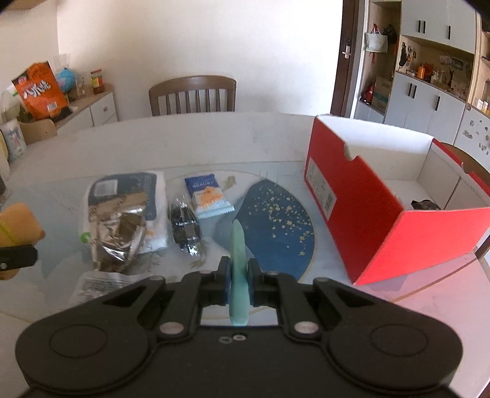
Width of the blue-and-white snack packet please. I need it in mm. 42 millimetres wide.
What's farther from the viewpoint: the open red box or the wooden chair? The more distant is the wooden chair.
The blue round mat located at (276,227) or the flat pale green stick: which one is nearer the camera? The nearer one is the flat pale green stick.
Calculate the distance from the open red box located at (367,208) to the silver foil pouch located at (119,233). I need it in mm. ~239 millimetres
